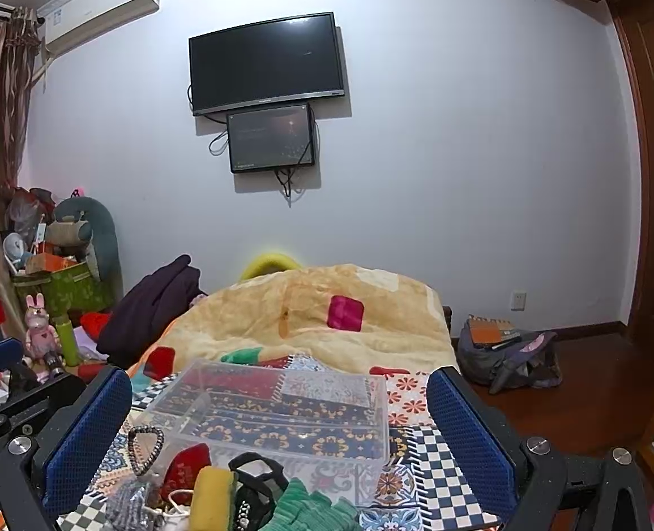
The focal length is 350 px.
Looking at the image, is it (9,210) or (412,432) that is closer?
(412,432)

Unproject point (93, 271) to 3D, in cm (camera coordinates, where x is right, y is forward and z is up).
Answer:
(-122.6, 156.0, -2.4)

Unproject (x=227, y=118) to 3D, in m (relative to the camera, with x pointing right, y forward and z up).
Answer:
(-0.446, 1.485, 0.691)

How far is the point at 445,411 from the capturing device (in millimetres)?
102

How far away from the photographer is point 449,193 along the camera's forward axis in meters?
1.562

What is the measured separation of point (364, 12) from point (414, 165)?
31.65 inches

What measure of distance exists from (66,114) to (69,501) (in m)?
2.363

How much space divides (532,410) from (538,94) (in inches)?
58.13

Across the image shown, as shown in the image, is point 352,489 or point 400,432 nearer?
point 352,489

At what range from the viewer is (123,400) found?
0.091 meters

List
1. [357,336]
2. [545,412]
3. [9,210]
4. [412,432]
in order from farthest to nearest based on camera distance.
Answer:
[9,210] > [545,412] > [357,336] > [412,432]

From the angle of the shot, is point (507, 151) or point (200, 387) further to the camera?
point (507, 151)

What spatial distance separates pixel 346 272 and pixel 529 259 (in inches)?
47.81

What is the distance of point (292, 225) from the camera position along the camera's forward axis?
1655 millimetres

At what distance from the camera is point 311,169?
158.4 cm

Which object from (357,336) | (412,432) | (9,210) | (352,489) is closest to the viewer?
(352,489)

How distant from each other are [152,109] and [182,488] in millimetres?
1833

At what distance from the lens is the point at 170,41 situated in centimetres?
145.5

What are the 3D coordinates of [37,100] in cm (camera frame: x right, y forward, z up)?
(-188.6, 154.6, 115.6)

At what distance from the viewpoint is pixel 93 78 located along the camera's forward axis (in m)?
1.513

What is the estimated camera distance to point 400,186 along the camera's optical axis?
157.3cm

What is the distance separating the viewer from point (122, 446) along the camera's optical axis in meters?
0.341

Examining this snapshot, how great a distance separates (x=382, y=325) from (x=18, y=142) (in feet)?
7.908
